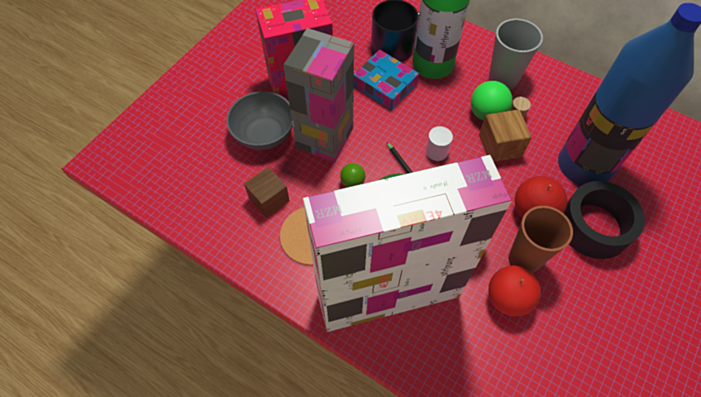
Tell me how far into the scene the bottle @ [631, 98] sits, measured from the camera.
[A] 67.5 cm
[B] 133.6 cm
A
What's the range from the camera to the box @ [385, 79]?
[A] 194.1 cm
[B] 91.8 cm
[C] 410.7 cm
[D] 43.4 cm
B
In this picture, how far from the camera is the cup @ [512, 59]?
[A] 126.7 cm
[B] 87.1 cm
[C] 59.9 cm
B
